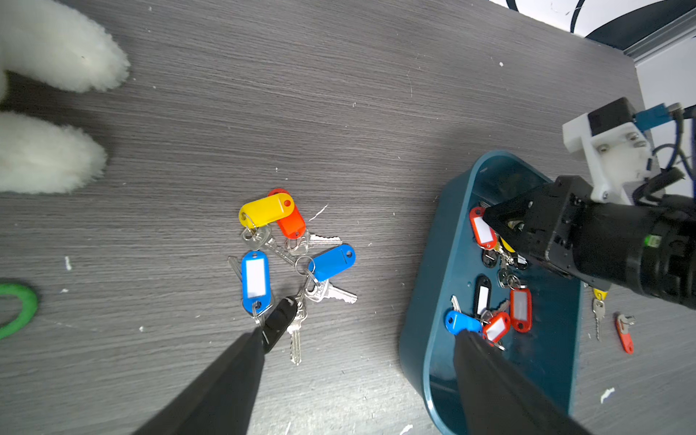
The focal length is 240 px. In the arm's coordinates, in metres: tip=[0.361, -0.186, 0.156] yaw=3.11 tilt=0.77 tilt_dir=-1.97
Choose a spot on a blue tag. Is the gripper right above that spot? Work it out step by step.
Blue tag: at (337, 259)
Spot straight below the gripper: (303, 304)
Error right in the image ≈ 0.031 m
Error up in the image ≈ 0.039 m
Image right, in the arm's axes = (cos(yaw), sin(yaw)) = (cos(3.11), sin(3.11)) = (-1.000, 0.032)
Image up, in the arm's axes = (-sin(yaw), cos(yaw)) = (-0.032, -1.000)
Move = error right × image right + error up × image up = 0.031 × (-1.000, 0.032) + 0.039 × (-0.032, -1.000) = (-0.032, -0.038) m
Goal = tip + move = (0.361, -0.186) + (-0.032, -0.038) = (0.329, -0.224) m
Length of the move = √((-0.032)² + (-0.038)²) = 0.050 m
Lined up (within 0.02 m)? 0.050 ≥ 0.02, so no
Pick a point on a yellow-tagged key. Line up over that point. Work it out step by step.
Yellow-tagged key: at (269, 209)
Spot straight below the gripper: (303, 304)
Error right in the image ≈ -0.036 m
Error up in the image ≈ 0.079 m
Image right, in the arm's axes = (cos(yaw), sin(yaw)) = (cos(3.11), sin(3.11)) = (-1.000, 0.032)
Image up, in the arm's axes = (-sin(yaw), cos(yaw)) = (-0.032, -1.000)
Move = error right × image right + error up × image up = -0.036 × (-1.000, 0.032) + 0.079 × (-0.032, -1.000) = (0.033, -0.080) m
Goal = tip + move = (0.361, -0.186) + (0.033, -0.080) = (0.394, -0.266) m
Length of the move = √(0.033² + (-0.080)²) = 0.087 m
Lined up before the move (within 0.02 m)? 0.087 ≥ 0.02, so no
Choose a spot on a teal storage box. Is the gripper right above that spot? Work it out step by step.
Teal storage box: at (542, 351)
Spot straight below the gripper: (303, 304)
Error right in the image ≈ 0.249 m
Error up in the image ≈ -0.050 m
Image right, in the arm's axes = (cos(yaw), sin(yaw)) = (cos(3.11), sin(3.11)) = (-1.000, 0.032)
Image up, in the arm's axes = (-sin(yaw), cos(yaw)) = (-0.032, -1.000)
Move = error right × image right + error up × image up = 0.249 × (-1.000, 0.032) + (-0.050) × (-0.032, -1.000) = (-0.247, 0.058) m
Goal = tip + move = (0.361, -0.186) + (-0.247, 0.058) = (0.114, -0.128) m
Length of the move = √((-0.247)² + 0.058²) = 0.254 m
Lined up (within 0.02 m)? 0.254 ≥ 0.02, so no
